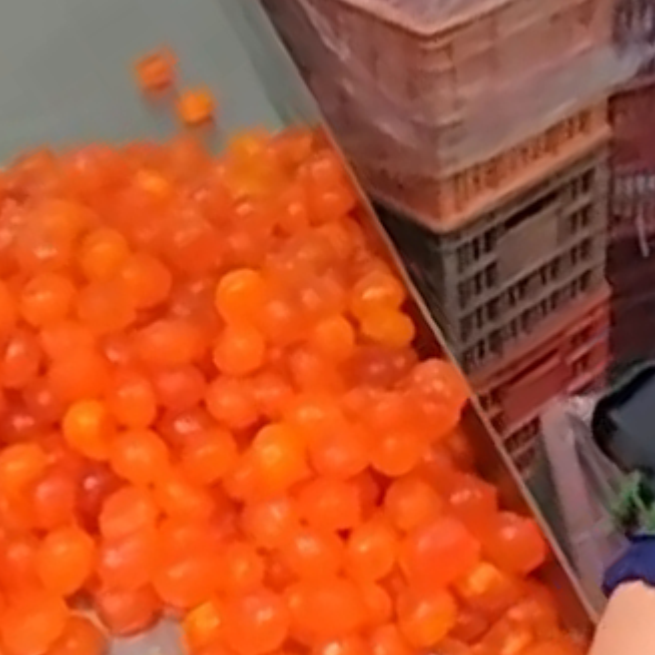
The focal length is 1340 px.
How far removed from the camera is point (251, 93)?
1.496m

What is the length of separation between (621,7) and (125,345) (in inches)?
42.35

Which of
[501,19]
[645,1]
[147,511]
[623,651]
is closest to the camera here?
[623,651]

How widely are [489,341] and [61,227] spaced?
980 mm

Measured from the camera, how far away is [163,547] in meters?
0.640

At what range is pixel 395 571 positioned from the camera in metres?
0.640

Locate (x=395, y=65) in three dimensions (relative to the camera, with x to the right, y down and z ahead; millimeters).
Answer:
(78, -294, 1528)

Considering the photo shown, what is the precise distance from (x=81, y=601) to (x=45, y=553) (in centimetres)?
3.5

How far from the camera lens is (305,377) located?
0.697 meters

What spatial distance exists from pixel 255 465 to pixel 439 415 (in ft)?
0.315

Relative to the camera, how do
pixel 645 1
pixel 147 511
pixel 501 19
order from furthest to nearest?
pixel 645 1
pixel 501 19
pixel 147 511

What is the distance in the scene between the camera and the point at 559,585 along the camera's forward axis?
635 millimetres

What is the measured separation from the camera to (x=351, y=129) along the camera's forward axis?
60.53 inches

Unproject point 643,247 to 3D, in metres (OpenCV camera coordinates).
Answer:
(0.451, -0.114, 1.889)

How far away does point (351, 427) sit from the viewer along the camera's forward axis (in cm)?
67.0

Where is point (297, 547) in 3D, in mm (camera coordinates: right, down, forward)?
(-14, 107, 653)

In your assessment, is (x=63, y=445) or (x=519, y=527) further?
(x=63, y=445)

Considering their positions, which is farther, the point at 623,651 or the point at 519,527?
the point at 519,527

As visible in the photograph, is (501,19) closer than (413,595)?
No

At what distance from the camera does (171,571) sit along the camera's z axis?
63.8cm

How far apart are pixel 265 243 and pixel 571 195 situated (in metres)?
0.870

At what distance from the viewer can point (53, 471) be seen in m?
0.681

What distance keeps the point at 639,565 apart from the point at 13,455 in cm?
36.1
